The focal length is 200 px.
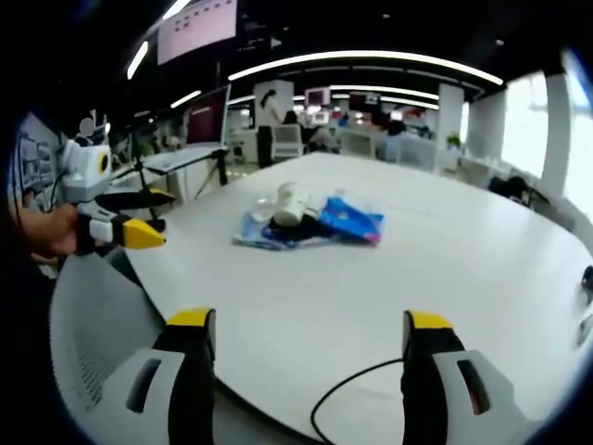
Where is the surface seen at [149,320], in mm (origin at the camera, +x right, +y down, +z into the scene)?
(-246, 147, 209)

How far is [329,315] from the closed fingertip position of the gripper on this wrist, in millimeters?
136

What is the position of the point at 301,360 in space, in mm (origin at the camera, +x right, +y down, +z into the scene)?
(-5, 155, 190)

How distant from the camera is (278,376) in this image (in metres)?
0.170

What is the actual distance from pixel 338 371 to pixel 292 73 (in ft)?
20.921

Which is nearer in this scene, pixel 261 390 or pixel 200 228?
pixel 261 390

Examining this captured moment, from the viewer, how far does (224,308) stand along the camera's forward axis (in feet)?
0.823

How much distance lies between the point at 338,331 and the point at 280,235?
22.1cm

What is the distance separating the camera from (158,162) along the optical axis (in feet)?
1.983

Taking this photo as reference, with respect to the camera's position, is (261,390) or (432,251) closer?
(261,390)

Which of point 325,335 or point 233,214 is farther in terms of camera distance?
point 233,214

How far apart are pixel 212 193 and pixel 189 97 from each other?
5.997 m

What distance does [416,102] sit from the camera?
421.8 centimetres

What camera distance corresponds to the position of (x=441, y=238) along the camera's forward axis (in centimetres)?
39.1

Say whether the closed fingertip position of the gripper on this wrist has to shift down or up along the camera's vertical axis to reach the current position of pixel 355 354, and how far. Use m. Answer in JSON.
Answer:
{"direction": "down", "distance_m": 0.097}

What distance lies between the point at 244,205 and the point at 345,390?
51.1cm

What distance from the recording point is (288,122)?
2.727 m

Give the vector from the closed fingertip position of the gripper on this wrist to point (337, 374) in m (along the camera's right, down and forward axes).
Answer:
(0.024, 0.110, 0.045)

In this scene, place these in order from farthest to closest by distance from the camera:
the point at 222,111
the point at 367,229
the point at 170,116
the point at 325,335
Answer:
the point at 170,116, the point at 222,111, the point at 367,229, the point at 325,335

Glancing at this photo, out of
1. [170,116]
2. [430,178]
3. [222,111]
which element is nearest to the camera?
[222,111]

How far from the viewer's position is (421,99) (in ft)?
13.429

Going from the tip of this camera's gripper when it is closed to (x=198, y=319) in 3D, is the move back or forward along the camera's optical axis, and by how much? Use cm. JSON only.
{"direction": "back", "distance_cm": 4.6}

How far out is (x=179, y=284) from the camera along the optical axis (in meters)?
0.281

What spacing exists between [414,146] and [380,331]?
2.080m

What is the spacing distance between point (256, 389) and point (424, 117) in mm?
6341

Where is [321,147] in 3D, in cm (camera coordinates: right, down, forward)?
(23.6, -123.1, 290.7)

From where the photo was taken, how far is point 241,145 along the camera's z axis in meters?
4.218
